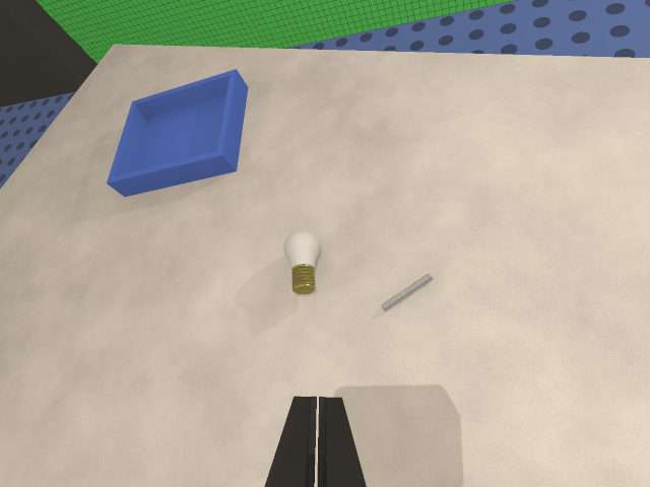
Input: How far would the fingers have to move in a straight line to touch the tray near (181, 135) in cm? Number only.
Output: 31.1
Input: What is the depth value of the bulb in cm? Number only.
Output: 25.6
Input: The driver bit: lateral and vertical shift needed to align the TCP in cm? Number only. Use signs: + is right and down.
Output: (+4.9, -1.3)
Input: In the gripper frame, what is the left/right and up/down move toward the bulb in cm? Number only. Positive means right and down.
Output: (-1.1, -2.8)
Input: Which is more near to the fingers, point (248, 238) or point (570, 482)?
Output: point (570, 482)
